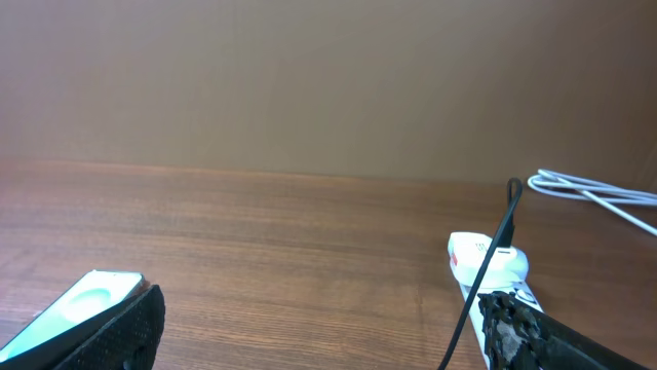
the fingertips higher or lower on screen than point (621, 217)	lower
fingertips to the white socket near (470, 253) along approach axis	20.8 centimeters
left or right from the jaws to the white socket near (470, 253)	right
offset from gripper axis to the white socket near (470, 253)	right: 14.7 centimeters, down: 13.4 centimeters
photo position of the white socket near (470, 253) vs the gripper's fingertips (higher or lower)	higher
